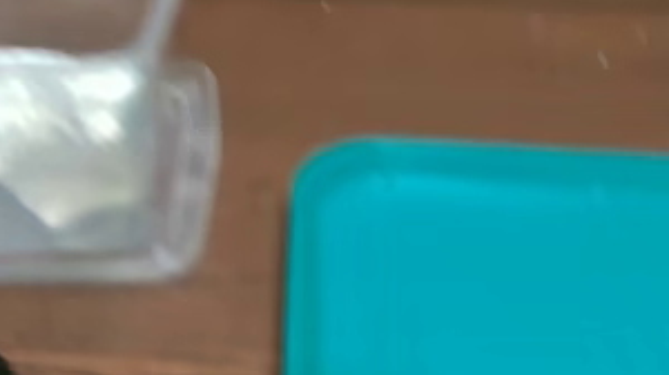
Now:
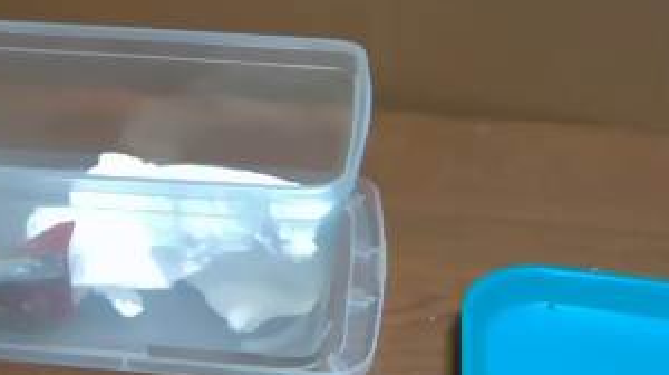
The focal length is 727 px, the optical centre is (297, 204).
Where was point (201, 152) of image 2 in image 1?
[18, 45]
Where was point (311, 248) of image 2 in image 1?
[112, 128]
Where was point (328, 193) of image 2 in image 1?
[129, 65]
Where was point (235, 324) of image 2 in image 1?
[50, 221]
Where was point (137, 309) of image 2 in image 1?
out of view
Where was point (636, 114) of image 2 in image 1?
out of view
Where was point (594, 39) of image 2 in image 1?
out of view
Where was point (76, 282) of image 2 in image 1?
out of view
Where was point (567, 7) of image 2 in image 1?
out of view
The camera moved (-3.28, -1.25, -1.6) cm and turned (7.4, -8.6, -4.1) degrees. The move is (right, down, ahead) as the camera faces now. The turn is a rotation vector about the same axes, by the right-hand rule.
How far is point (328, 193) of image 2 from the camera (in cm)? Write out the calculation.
Match in image 1: (129, 65)
Lens distortion: small
Without the rotation = (129, 65) rotated by (-7.4, 8.6, 4.1) degrees = (249, 155)
Parallax in x = 249 − 328 = -79 px
Pixels from centre = 249 − 297 = -48 px
Depth = (focal length × move right − pixels from centre × move ahead) ÷ parallax = (727 × (-3.28) − (-48) × (-1.6)) ÷ (-79) = (-2384.56 − 76.8) ÷ (-79) = -2461.36 ÷ (-79) = 31.2 cm
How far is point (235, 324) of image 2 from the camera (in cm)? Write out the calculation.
Match in image 1: (50, 221)
Lens distortion: small
Without the rotation = (50, 221) rotated by (-7.4, 8.6, 4.1) degrees = (161, 300)
Parallax in x = 161 − 235 = -74 px
Pixels from centre = 161 − 297 = -136 px
Depth = (focal length × move right − pixels from centre × move ahead) ÷ parallax = (727 × (-3.28) − (-136) × (-1.6)) ÷ (-74) = (-2384.56 − 217.6) ÷ (-74) = -2602.16 ÷ (-74) = 35.2 cm
